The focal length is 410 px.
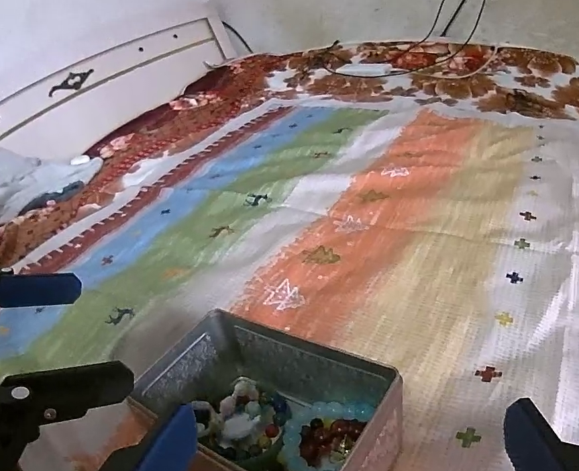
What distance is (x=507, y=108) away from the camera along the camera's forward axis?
71.9 centimetres

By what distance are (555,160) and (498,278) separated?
306mm

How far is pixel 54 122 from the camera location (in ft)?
3.027

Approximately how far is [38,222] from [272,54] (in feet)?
2.936

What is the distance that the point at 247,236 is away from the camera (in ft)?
1.553

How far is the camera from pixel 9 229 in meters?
0.609

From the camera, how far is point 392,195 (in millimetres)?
499

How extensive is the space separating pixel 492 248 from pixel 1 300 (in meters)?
0.403

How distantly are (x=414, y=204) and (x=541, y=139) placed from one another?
1.044ft

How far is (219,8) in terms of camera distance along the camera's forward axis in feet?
4.337

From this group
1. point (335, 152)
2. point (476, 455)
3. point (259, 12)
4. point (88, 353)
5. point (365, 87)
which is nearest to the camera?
point (476, 455)

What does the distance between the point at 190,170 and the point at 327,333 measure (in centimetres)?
46.8

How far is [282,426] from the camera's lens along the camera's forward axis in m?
0.248

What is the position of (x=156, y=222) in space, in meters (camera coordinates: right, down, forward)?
(-0.186, -0.023, 0.558)

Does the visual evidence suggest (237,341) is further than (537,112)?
No

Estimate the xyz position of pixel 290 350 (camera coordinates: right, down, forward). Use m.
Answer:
(0.000, 0.069, 0.244)

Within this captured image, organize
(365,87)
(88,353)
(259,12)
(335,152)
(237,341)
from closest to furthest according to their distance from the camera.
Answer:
(237,341)
(88,353)
(335,152)
(365,87)
(259,12)

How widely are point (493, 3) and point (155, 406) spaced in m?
1.131

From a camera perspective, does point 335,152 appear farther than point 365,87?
No

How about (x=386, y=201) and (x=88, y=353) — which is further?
(x=386, y=201)

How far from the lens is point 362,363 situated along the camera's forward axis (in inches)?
8.33

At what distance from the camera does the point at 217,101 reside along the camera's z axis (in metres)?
1.054

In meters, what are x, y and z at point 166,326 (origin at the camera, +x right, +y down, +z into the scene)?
(-0.114, 0.079, 0.361)
